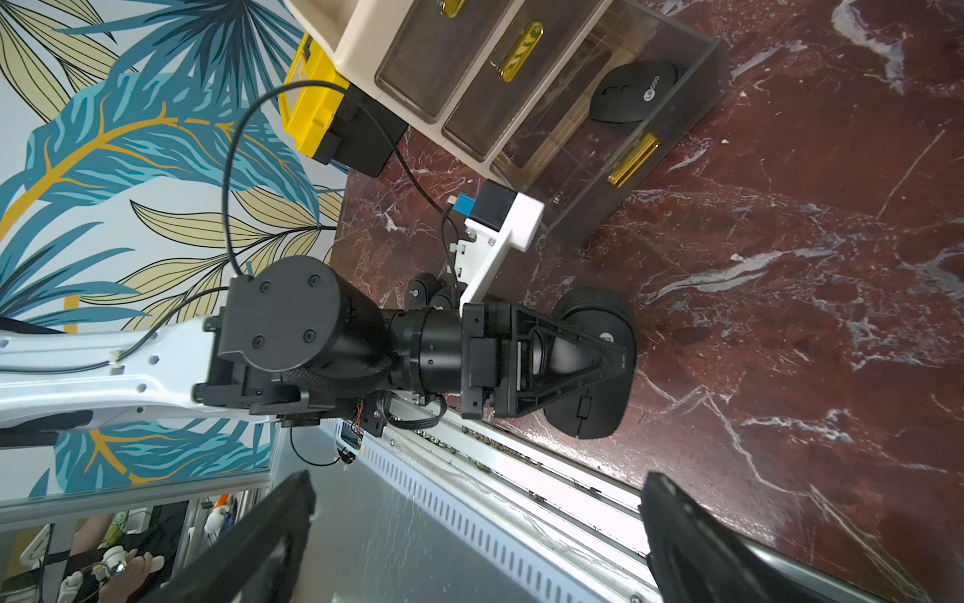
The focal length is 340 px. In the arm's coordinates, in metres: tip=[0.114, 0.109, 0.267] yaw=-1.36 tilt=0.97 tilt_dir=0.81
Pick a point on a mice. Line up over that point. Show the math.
Mice: pixel (587, 413)
Where the gripper would land: (670, 433)
Gap right in the picture ~ -0.026 m
Gap up in the picture ~ 0.017 m
Picture right, in the arm's axes = (cos(yaw), sin(yaw)) = (cos(-1.36), sin(-1.36)) = (0.209, -0.978)
Picture up, in the arm's axes = (-sin(yaw), cos(yaw)) = (0.978, 0.209)
Move = gap right * picture right + gap up * picture up = -0.026 * (0.209, -0.978) + 0.017 * (0.978, 0.209) = (0.011, 0.029) m
New position = tip + move = (0.114, 0.109) + (0.011, 0.029) = (0.125, 0.138) m
Distance to move = sqrt(0.011**2 + 0.029**2) = 0.031 m
Already lined up (within 0.02 m)? 0.031 >= 0.02, so no
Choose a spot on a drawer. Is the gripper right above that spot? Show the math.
Drawer: pixel (447, 28)
Where the gripper would land: (670, 433)
Gap right in the picture ~ -0.084 m
Gap up in the picture ~ 0.294 m
Picture right, in the arm's axes = (cos(yaw), sin(yaw)) = (cos(-1.36), sin(-1.36)) = (0.209, -0.978)
Picture up, in the arm's axes = (-sin(yaw), cos(yaw)) = (0.978, 0.209)
Move = gap right * picture right + gap up * picture up = -0.084 * (0.209, -0.978) + 0.294 * (0.978, 0.209) = (0.270, 0.144) m
New position = tip + move = (0.114, 0.109) + (0.270, 0.144) = (0.384, 0.253) m
Distance to move = sqrt(0.270**2 + 0.144**2) = 0.306 m
Lined up (within 0.02 m)? 0.306 >= 0.02, so no
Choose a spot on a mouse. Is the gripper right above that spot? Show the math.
Mouse: pixel (634, 86)
Where the gripper would land: (670, 433)
Gap right in the picture ~ 0.020 m, after correcting for the viewing angle (in raw pixels, the point is left of the landing spot)
Gap up in the picture ~ 0.292 m
Picture right, in the arm's axes = (cos(yaw), sin(yaw)) = (cos(-1.36), sin(-1.36)) = (0.209, -0.978)
Picture up, in the arm's axes = (-sin(yaw), cos(yaw)) = (0.978, 0.209)
Move = gap right * picture right + gap up * picture up = 0.020 * (0.209, -0.978) + 0.292 * (0.978, 0.209) = (0.290, 0.041) m
New position = tip + move = (0.114, 0.109) + (0.290, 0.041) = (0.404, 0.150) m
Distance to move = sqrt(0.290**2 + 0.041**2) = 0.293 m
Lined up (within 0.02 m)? 0.293 >= 0.02, so no
